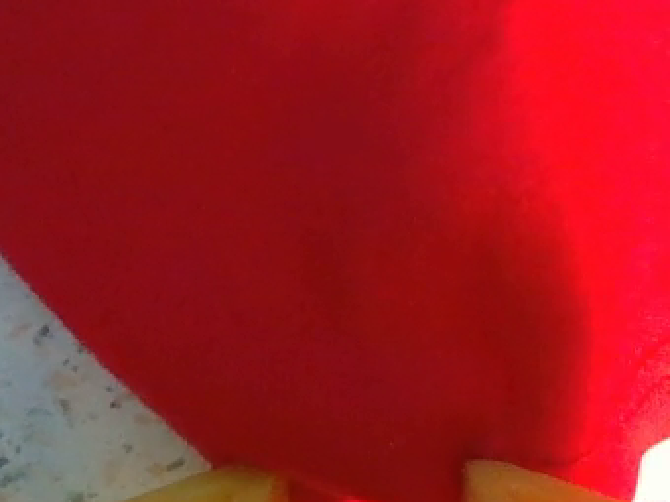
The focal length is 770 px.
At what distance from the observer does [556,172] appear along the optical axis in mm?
80

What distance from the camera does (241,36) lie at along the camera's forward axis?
0.069 m

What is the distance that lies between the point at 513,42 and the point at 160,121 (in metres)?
0.034

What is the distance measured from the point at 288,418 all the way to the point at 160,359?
1.6cm

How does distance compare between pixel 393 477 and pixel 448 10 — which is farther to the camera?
pixel 393 477

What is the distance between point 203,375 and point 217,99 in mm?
30

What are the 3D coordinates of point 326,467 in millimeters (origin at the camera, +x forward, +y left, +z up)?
(90, 1, -25)

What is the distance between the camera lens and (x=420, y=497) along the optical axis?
0.093 meters

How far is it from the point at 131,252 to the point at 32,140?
0.047 ft

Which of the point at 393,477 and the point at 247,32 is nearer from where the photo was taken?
the point at 247,32

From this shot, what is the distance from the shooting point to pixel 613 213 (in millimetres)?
84

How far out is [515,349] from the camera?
89 mm

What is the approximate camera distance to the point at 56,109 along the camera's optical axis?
0.069 metres

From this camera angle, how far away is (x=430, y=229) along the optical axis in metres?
0.081

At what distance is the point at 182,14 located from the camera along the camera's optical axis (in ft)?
0.221

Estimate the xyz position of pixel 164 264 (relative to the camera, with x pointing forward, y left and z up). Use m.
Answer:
(0.078, 0.017, -0.001)

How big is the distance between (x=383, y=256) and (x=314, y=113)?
0.057 ft

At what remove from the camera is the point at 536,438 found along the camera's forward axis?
0.095 m

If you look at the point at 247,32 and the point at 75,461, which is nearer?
the point at 247,32

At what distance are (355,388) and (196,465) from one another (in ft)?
0.072

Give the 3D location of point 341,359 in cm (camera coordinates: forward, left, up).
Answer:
(8.5, -0.1, -1.2)
